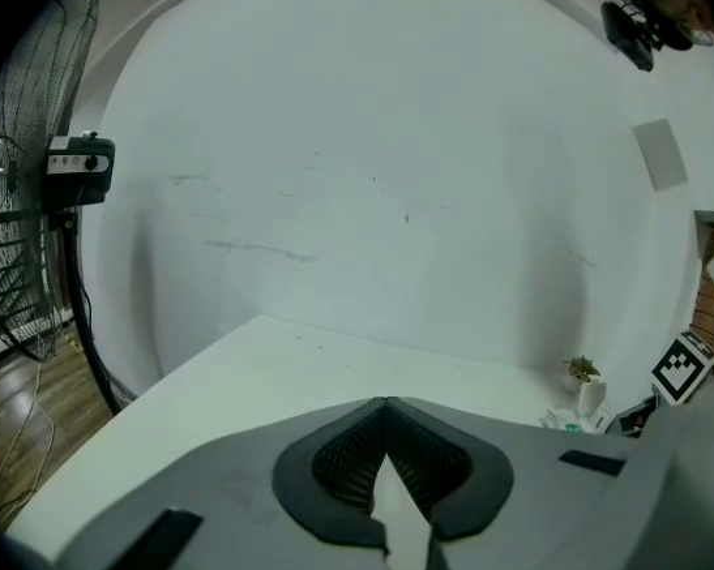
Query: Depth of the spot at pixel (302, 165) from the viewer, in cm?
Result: 35 centimeters
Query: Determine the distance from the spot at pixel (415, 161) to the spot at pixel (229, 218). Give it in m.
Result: 0.39 meters
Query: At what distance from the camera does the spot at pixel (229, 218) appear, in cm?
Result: 38 centimeters
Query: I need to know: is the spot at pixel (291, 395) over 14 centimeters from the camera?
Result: Yes
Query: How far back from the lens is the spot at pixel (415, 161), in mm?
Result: 323 millimeters
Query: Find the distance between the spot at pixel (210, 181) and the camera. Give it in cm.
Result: 37 centimeters
